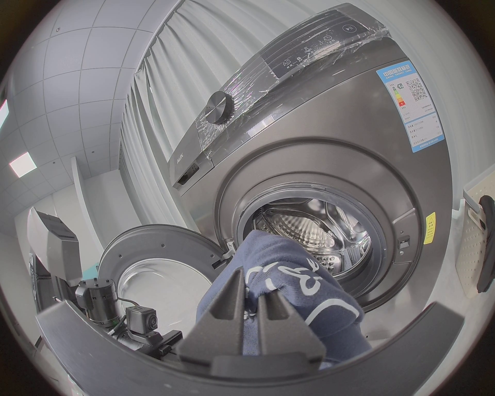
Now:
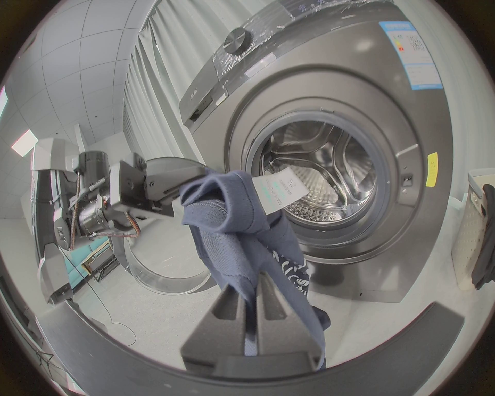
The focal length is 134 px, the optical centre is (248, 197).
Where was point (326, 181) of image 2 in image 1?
[319, 228]
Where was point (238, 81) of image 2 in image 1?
[222, 153]
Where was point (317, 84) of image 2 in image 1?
[306, 158]
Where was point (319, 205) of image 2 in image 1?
[316, 251]
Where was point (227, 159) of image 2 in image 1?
[218, 226]
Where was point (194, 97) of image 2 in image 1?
[180, 162]
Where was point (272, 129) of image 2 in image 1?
[261, 203]
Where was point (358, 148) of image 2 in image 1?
hidden
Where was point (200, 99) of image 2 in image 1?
[186, 166]
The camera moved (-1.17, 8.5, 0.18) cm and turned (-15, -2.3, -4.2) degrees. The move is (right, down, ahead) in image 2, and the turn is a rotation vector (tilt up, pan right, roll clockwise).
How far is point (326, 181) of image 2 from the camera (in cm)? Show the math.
In image 1: (319, 228)
Lens distortion: too large to triangulate
Depth ≈ 51.7 cm
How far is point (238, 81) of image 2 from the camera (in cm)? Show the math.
In image 1: (222, 153)
Lens distortion: too large to triangulate
Depth ≈ 21.9 cm
